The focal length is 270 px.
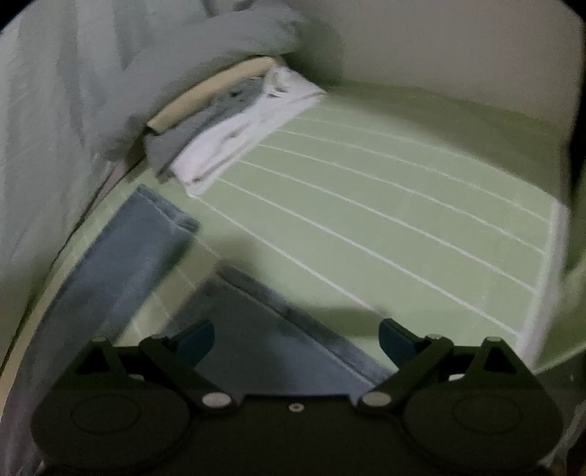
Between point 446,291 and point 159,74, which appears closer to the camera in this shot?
point 446,291

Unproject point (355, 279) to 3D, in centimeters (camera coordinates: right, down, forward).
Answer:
(4.0, 2.0, 19.0)

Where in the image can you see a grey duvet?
(110,92)

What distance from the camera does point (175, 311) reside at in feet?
0.741

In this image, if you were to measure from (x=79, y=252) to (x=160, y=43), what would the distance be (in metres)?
0.384

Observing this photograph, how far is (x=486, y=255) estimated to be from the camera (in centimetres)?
16.3

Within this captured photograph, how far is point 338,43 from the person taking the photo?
33.5 cm

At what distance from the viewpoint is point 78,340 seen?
0.773 feet

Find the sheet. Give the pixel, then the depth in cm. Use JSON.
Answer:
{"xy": [402, 220], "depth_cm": 20.6}

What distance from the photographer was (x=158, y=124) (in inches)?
11.89

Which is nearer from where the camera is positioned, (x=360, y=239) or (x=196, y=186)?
(x=360, y=239)

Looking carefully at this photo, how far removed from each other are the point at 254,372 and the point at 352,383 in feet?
0.217

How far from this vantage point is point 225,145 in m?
0.327

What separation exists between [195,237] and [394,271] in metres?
0.204

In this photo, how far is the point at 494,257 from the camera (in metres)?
0.160

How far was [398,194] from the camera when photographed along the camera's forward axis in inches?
8.75

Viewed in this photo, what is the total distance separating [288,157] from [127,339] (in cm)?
26.7

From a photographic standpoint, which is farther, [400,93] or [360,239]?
[400,93]

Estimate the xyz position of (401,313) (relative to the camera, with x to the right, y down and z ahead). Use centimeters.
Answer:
(6.6, 4.1, 16.4)
